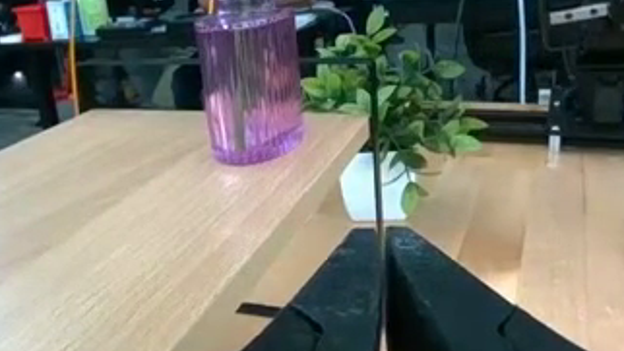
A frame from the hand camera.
**For this image, determine the depth of point (55, 280). Use inches.**
8

**What's the z-distance of point (617, 241) from the camera? Use inches.**
20

**how far is point (617, 241) from point (438, 111) in real life
Use inches.**
7

**depth of point (84, 28)
Use inches.**
92

